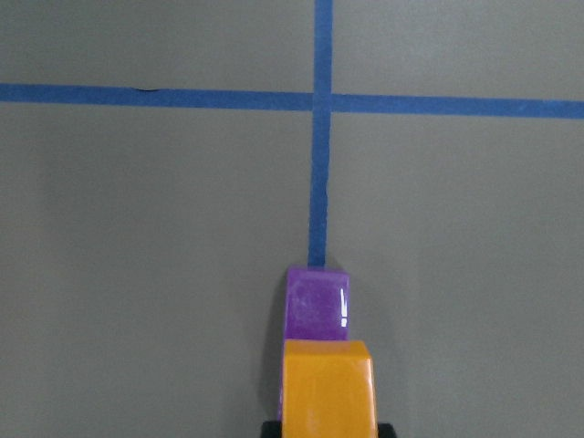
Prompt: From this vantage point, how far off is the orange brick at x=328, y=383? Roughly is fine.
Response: approx. 15 cm

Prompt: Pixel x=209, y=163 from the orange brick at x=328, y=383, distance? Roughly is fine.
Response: approx. 13 cm

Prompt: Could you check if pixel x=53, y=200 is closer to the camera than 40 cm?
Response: yep

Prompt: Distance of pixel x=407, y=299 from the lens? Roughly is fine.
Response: approx. 23 cm

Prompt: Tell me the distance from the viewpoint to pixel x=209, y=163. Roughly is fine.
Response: approx. 23 cm

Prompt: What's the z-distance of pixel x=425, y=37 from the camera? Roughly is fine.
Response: approx. 23 cm

